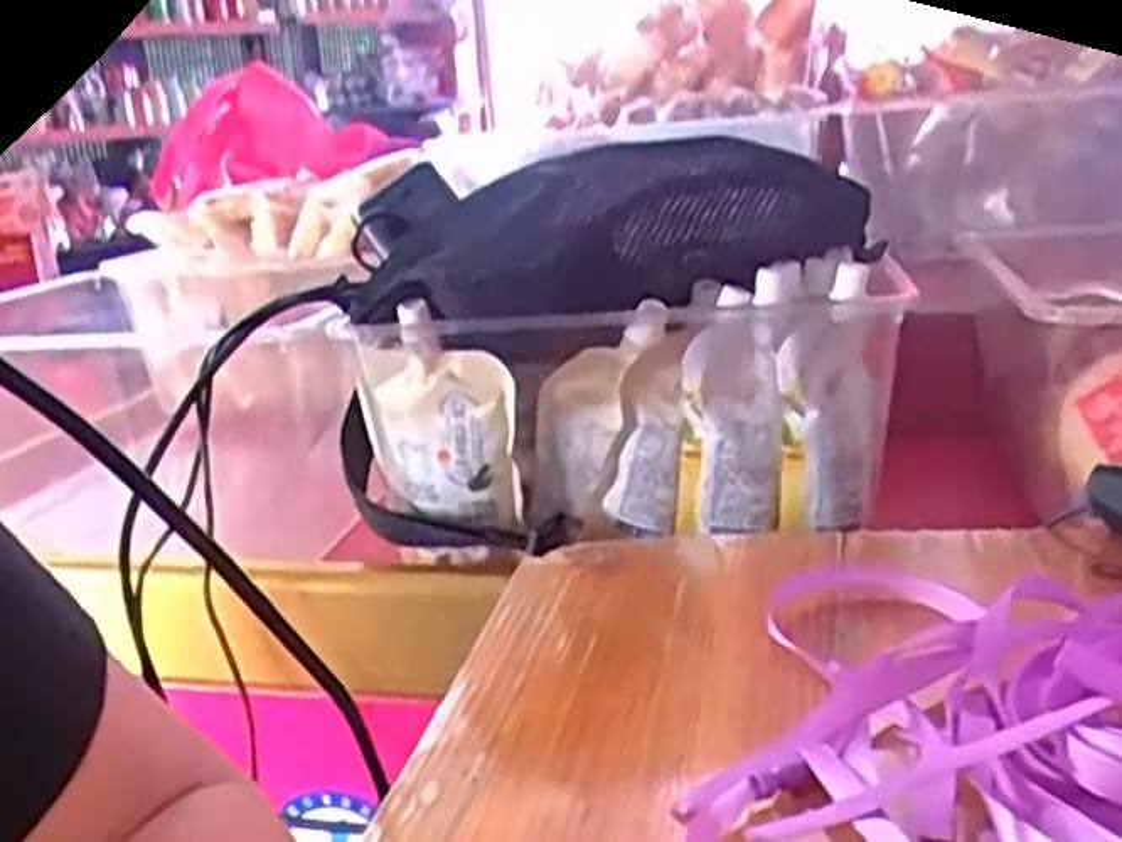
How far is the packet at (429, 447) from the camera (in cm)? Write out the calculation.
Edges: (457, 349), (457, 521)
Real span ≈ 9.0 cm
Span in pixels = 521 − 349 = 172 px
Focal length ≈ 1170 px
Depth = focal length × real span ÷ span in pixels = 1170 × 9.0 ÷ 172 = 61.2 cm
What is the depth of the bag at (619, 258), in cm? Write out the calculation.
Edges: (351, 305), (887, 245)
Real span ≈ 28.3 cm
Span in pixels = √((887 − 351)² + (305 − 245)²) = 539 px
Depth = focal length × real span ÷ span in pixels = 1170 × 28.3 ÷ 539 = 61.4 cm
